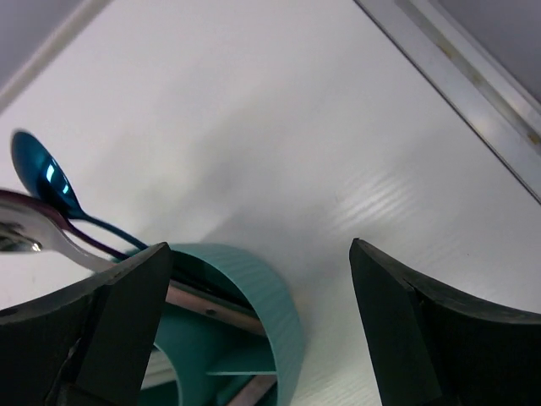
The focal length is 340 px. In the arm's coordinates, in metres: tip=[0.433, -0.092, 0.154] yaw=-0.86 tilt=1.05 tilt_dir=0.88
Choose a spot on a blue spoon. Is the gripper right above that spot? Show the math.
Blue spoon: at (40, 172)
Where the gripper would land: (311, 251)
Gap right in the image ~ -0.092 m
Gap up in the image ~ 0.034 m
Image right, in the arm's axes = (cos(yaw), sin(yaw)) = (cos(-0.86), sin(-0.86)) = (0.652, -0.758)
Image up, in the arm's axes = (-sin(yaw), cos(yaw)) = (0.758, 0.652)
Move = gap right * image right + gap up * image up = -0.092 * (0.652, -0.758) + 0.034 * (0.758, 0.652) = (-0.034, 0.092) m
New position = tip + move = (0.433, -0.092) + (-0.034, 0.092) = (0.399, 0.000) m
Length of the move = sqrt((-0.034)**2 + 0.092**2) = 0.098 m
Lined up (within 0.02 m)? 0.098 >= 0.02, so no
